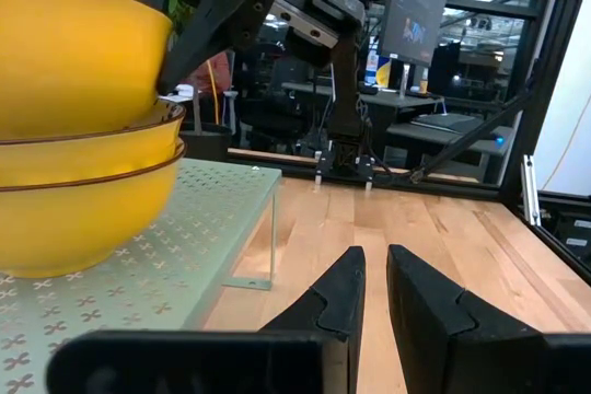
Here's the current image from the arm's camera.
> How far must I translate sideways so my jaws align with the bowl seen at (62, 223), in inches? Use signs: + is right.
-4.7
